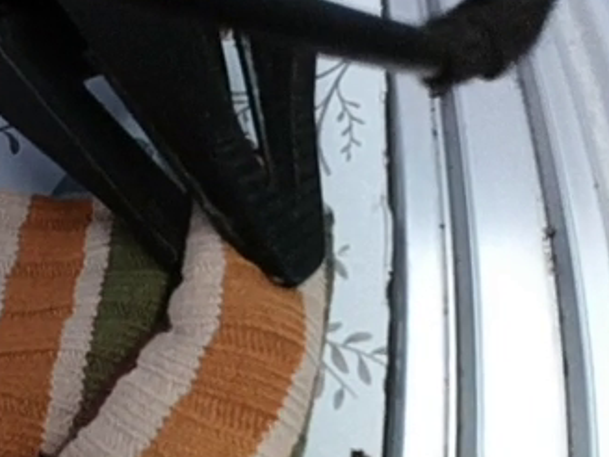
How far does the camera sit from the surface at 370,56, in cm?
5.5 centimeters
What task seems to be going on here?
Gripping or handling striped knitted fabric.
Find the distance between the surface at 433,340 and the camera. Give it in cm.
14.4 centimeters
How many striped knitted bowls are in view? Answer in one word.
Zero
Report the depth value at the rail at pixel 544,292. Give it in cm.
15.3 centimeters
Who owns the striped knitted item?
Can't tell from the photo.
